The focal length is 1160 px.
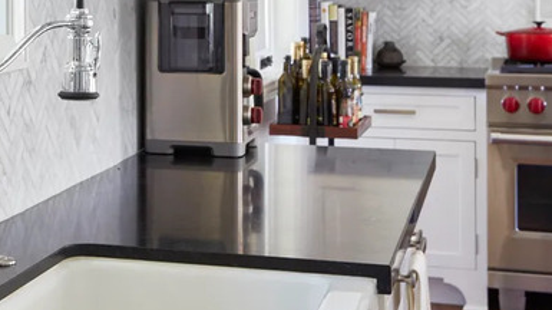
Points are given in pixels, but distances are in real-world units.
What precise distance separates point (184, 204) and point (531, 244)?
267 centimetres

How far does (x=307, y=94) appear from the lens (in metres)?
3.25

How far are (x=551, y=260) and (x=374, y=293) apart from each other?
3.02 m

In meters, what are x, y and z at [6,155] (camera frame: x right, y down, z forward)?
(-0.50, 0.00, 2.12)

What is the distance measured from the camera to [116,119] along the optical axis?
8.90 feet

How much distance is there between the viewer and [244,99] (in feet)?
9.26

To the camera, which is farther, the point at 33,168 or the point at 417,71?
the point at 417,71

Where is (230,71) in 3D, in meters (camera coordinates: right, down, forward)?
(-0.11, -0.20, 2.76)

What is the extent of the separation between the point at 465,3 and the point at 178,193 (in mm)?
3187

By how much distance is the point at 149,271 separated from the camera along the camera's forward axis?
1873mm

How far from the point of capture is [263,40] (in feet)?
14.1

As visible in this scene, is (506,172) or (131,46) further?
(506,172)

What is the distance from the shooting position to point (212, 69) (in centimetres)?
276

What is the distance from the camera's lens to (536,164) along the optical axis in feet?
15.1

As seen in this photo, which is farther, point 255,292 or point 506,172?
point 506,172

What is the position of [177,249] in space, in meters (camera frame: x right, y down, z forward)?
(-0.16, 0.15, 1.89)

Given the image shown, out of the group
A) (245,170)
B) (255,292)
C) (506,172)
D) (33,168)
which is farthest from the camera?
(506,172)

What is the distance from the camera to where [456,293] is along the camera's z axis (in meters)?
4.82

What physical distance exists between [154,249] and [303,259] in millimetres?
250

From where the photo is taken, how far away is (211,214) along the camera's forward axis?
217cm

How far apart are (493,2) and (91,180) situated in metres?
3.16

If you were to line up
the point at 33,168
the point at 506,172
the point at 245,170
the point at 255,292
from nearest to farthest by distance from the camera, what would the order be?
the point at 255,292
the point at 33,168
the point at 245,170
the point at 506,172

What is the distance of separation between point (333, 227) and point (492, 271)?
2.77 meters
